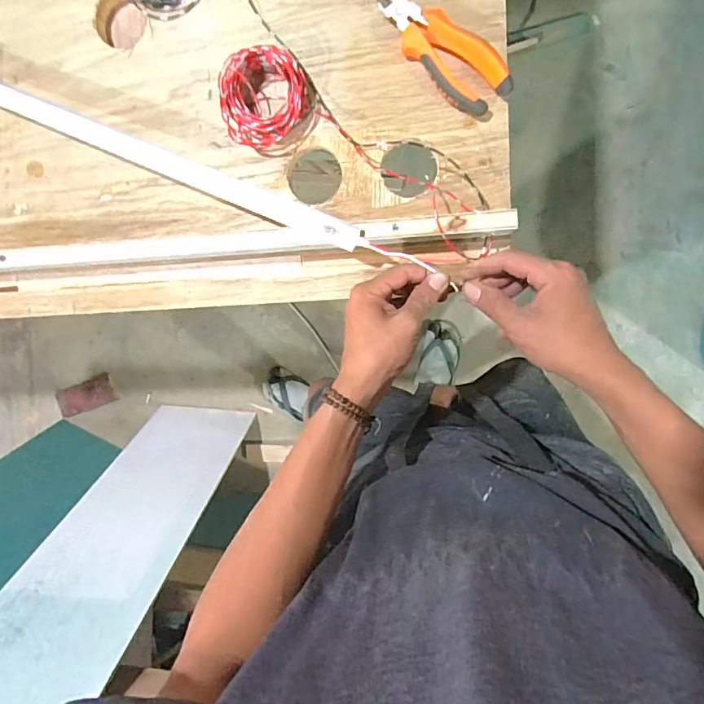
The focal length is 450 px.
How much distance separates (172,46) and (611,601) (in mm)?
608

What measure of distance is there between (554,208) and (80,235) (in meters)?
1.173

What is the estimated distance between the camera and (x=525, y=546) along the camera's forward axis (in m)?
0.299

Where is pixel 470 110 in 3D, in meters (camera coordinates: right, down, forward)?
(0.115, -0.235, 0.442)

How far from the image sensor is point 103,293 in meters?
0.527

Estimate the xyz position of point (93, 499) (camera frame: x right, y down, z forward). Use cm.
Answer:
(-65.7, 37.4, 115.3)

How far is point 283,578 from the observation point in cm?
34.4

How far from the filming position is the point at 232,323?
1.490 metres

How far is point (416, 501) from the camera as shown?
14.33 inches

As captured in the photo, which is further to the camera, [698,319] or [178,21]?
[698,319]

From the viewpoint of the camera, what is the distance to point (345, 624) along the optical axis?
287mm

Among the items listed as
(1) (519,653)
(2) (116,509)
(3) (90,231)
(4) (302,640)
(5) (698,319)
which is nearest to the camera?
(1) (519,653)

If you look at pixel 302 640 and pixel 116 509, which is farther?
pixel 116 509

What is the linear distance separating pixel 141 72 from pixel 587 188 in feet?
3.817

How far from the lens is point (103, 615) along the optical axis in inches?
35.00

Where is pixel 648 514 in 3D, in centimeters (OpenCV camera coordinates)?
(24.9, 13.7, 38.2)

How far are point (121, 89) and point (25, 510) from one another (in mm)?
1283

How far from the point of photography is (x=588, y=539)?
300 millimetres

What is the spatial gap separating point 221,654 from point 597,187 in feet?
4.478

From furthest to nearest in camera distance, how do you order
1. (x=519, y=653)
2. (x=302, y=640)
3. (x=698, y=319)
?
(x=698, y=319)
(x=302, y=640)
(x=519, y=653)

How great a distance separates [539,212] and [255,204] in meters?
1.045

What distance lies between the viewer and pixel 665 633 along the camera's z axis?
225 mm
